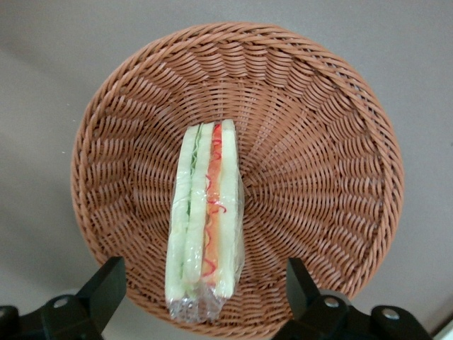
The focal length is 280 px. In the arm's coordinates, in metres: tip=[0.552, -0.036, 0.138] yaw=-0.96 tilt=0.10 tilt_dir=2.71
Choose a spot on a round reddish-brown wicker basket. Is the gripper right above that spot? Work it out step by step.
Round reddish-brown wicker basket: pixel (321, 166)
Spot straight below the gripper: (214, 238)
Gap right in the picture ≈ 0.095 m
Gap up in the picture ≈ 0.034 m
Picture right, in the arm's axes = (cos(yaw), sin(yaw)) = (cos(-0.96), sin(-0.96)) = (0.574, -0.819)
Picture up, in the arm's axes = (-sin(yaw), cos(yaw)) = (0.819, 0.574)
Move = gap right · picture right + gap up · picture up = 0.095 · (0.574, -0.819) + 0.034 · (0.819, 0.574) = (0.082, -0.058) m
New position = tip + move = (0.552, -0.036) + (0.082, -0.058) = (0.634, -0.094) m
Length of the move = √(0.082² + (-0.058)²) = 0.100 m
Lined up (within 0.02 m)? 0.100 ≥ 0.02, so no
